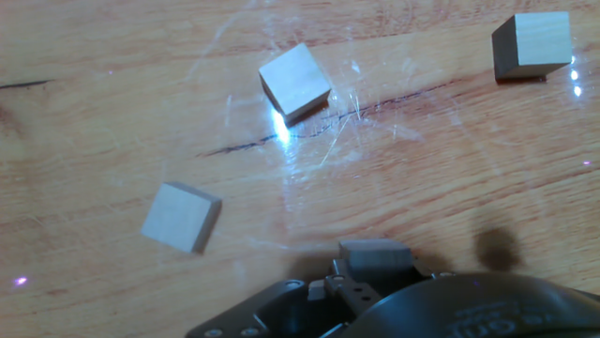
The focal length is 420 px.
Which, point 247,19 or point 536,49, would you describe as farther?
point 247,19

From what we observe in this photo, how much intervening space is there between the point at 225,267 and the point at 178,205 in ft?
0.17

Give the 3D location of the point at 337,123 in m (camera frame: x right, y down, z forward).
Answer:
(0.020, -0.029, 0.262)

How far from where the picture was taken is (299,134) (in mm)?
261

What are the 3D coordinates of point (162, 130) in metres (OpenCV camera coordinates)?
(-0.088, -0.025, 0.260)

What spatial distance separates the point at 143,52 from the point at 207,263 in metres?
0.14

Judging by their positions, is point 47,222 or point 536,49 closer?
point 536,49

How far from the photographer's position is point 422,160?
0.26 metres

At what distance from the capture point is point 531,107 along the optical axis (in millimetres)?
262

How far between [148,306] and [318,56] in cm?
18.4

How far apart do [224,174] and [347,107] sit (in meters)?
0.09

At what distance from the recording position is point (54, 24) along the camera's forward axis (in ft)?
0.86

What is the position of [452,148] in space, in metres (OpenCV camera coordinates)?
(0.090, -0.014, 0.262)

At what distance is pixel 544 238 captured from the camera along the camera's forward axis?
0.26m

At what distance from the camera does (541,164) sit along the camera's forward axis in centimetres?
26.1

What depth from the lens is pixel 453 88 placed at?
0.861 feet

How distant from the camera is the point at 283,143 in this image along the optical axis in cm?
26.1

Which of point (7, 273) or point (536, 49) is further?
point (7, 273)

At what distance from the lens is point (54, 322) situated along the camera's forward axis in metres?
0.26

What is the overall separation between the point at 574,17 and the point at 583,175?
0.10 meters

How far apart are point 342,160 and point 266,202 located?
5.4 cm
